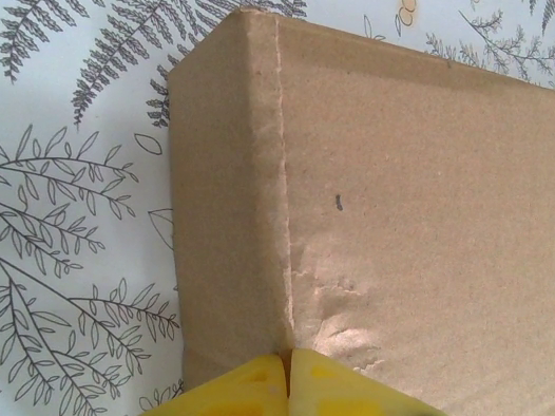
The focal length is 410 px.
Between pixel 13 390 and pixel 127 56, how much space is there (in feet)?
0.318

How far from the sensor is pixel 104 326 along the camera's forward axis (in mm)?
117

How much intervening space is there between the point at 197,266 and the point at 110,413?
0.051m

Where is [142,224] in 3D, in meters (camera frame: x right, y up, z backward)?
(-0.041, -0.005, -0.124)

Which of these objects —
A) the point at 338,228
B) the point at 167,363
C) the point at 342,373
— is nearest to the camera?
the point at 342,373

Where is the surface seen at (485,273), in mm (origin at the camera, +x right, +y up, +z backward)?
(70, -22, -135)

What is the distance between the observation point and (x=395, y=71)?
0.113 m

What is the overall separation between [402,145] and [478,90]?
4.3cm

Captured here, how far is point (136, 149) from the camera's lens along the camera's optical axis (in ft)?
0.407

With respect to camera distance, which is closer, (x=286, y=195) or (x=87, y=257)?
(x=286, y=195)

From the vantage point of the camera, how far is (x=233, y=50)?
0.306 feet

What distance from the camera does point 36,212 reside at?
0.109m

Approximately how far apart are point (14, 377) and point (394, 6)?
0.200 meters

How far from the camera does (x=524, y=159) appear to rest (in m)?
0.148

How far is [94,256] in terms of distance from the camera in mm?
116

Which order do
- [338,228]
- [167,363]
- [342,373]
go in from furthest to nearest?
[167,363] → [338,228] → [342,373]

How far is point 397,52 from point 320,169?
4.4 cm

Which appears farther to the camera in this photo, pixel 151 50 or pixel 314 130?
pixel 151 50

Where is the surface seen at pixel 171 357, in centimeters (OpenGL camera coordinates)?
(-3.3, -4.7, -12.7)

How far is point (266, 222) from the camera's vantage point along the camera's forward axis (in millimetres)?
90

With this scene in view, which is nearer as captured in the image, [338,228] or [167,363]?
[338,228]

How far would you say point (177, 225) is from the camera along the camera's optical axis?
0.405 ft

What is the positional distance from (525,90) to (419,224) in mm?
78
